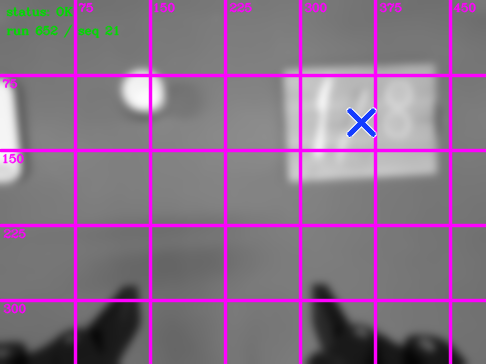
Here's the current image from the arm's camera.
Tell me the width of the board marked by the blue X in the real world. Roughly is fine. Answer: 13 inches
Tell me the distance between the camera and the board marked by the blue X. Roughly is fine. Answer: 25 inches
